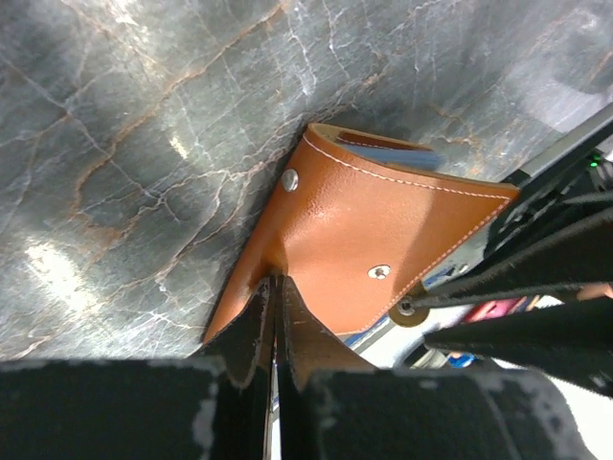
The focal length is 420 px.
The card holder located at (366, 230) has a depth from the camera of 136mm.
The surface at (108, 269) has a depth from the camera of 106mm.
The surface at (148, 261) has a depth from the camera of 114mm.
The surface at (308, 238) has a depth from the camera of 131mm.
